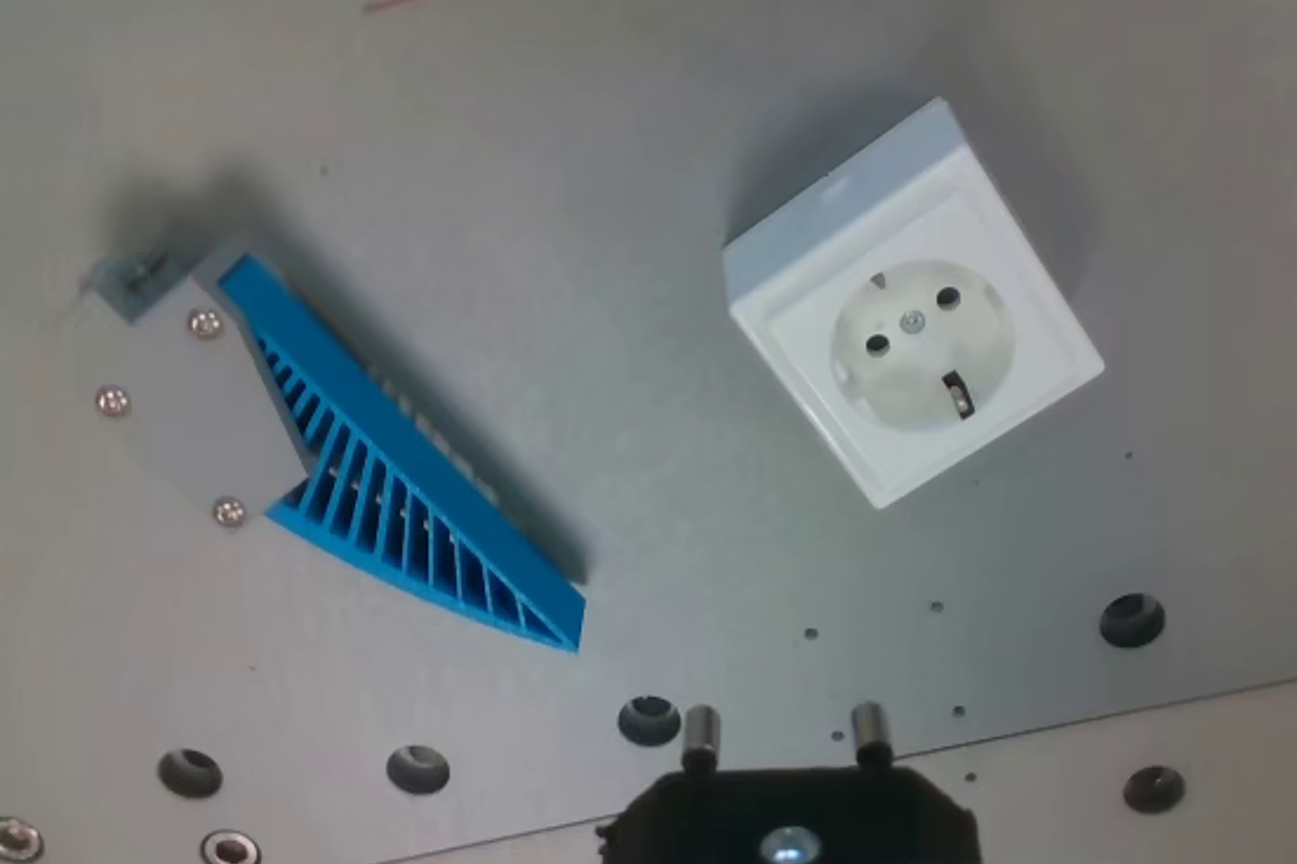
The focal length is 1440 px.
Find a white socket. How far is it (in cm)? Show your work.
Position in the image: (898, 297)
Endpoints: (822, 182), (985, 441)
Apparent span = √((985 - 822)² + (441 - 182)²) = 306 px
Physical span ≈ 7.0 cm
Depth = focal length · physical span / apparent span = 1440 · 7.0 / 306 = 32.9 cm
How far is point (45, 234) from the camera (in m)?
0.35
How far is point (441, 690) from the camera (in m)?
0.41
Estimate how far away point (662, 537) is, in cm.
38.3
